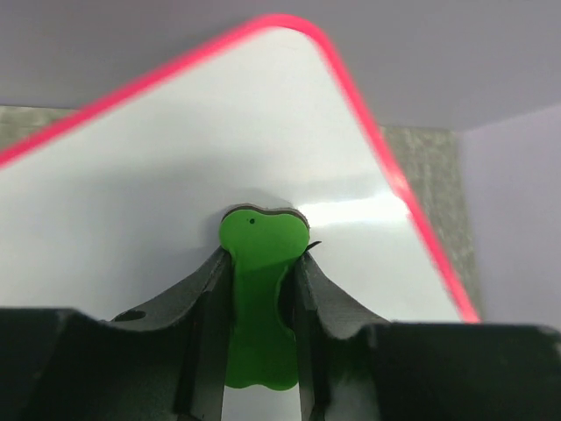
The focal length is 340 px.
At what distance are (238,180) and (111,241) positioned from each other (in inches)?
2.29

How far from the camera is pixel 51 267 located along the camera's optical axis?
5.48 inches

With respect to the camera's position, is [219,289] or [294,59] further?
[294,59]

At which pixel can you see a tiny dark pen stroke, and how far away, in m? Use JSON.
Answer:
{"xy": [315, 244], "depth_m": 0.141}

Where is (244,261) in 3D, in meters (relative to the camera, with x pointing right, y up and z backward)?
(-0.013, -0.019, -0.131)

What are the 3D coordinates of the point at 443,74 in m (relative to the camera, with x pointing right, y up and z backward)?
(0.157, 0.132, -0.325)

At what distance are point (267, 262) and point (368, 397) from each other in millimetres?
93

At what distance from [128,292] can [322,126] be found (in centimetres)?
10.7

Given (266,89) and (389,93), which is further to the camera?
(389,93)

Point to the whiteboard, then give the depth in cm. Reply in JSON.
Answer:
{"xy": [175, 167], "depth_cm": 14.2}

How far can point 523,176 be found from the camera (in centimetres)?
59.6

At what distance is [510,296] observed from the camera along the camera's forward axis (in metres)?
0.64

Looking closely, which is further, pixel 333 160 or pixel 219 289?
pixel 333 160

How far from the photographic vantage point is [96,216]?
0.14 metres

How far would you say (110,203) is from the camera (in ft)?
0.46

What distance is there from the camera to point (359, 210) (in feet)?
0.47

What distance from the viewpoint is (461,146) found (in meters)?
0.64

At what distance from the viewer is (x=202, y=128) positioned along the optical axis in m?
0.14

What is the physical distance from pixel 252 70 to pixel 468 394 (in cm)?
13.7

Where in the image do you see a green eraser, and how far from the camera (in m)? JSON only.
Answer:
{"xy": [261, 263], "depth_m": 0.131}
